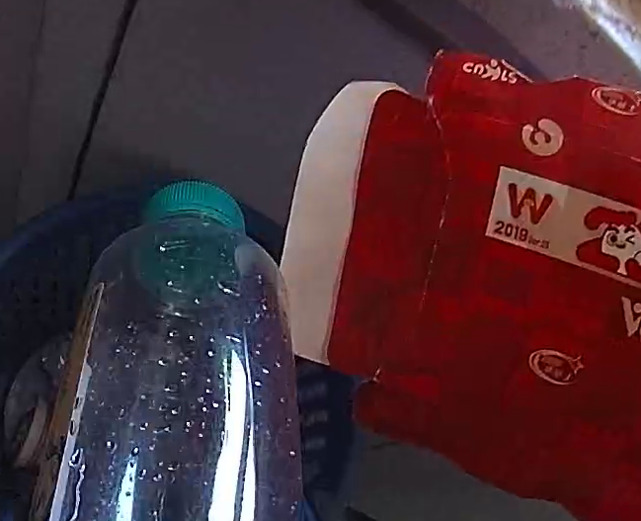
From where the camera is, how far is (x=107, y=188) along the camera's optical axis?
395mm

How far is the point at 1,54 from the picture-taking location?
25.6cm

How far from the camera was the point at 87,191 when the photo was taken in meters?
0.404

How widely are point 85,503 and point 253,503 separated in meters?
0.028

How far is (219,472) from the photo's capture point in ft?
0.317

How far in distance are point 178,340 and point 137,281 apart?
0.069 ft

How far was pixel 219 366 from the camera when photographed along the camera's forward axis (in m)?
0.116

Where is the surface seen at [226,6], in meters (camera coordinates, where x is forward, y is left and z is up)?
(0.251, 0.035, 0.112)

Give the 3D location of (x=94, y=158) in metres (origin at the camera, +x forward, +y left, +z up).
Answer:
(0.370, 0.141, 0.068)

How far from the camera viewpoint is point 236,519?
0.091 m

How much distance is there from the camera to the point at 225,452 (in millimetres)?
100

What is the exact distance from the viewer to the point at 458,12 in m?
0.217

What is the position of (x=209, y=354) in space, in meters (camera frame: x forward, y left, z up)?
(0.118, 0.022, -0.018)

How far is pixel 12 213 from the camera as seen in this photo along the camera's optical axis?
1.407 ft
